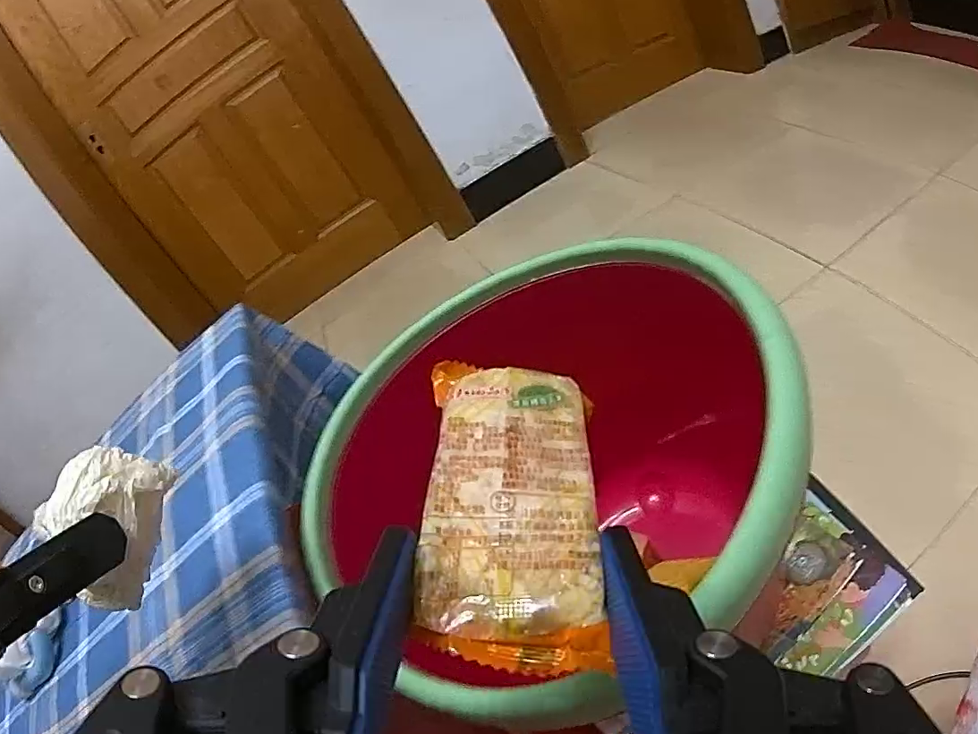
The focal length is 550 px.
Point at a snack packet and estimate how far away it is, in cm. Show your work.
Position in the image: (509, 546)
Opposite edges: (424, 517), (596, 521)
Apparent span = sqrt((596 - 424)^2 + (521 - 517)^2) = 172 px
Real span: about 3.8 cm
Distance = focal length * real span / apparent span = 550 * 3.8 / 172 = 12.2 cm
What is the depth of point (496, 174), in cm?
158.4
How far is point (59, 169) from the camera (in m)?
1.04
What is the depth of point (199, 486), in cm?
28.6
